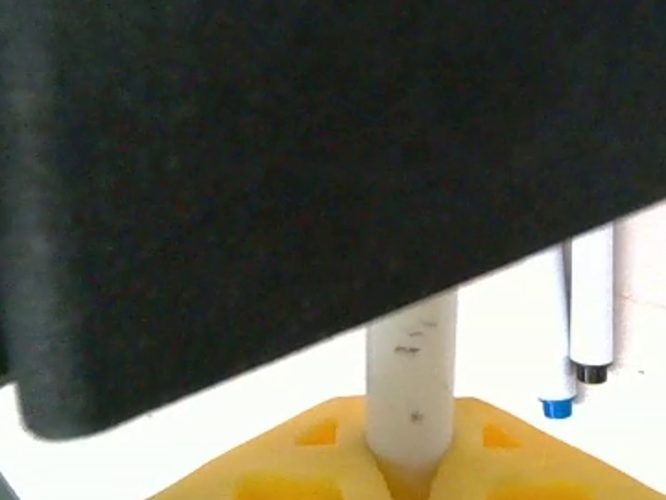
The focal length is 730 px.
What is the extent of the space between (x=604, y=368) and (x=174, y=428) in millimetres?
170

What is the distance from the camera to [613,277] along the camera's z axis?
0.171 metres

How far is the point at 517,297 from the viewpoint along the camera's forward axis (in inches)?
7.46

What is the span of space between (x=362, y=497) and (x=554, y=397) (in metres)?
0.127

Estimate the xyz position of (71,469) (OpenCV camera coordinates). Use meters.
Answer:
(-0.111, 0.093, 0.330)

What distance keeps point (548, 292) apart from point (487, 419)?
4.03 inches

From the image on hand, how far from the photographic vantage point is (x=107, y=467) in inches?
12.35

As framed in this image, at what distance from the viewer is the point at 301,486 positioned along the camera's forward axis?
0.074 meters

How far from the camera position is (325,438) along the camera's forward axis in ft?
0.273

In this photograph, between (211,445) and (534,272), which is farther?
(211,445)

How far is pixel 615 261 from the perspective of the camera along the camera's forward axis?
0.563 feet

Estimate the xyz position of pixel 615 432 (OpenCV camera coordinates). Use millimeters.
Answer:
(70, 45, 179)

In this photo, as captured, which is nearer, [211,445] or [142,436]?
[211,445]

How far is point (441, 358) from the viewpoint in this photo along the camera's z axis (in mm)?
75

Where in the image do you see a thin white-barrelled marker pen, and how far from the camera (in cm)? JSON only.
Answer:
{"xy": [412, 375], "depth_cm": 7.5}

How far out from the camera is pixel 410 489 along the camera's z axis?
0.073m
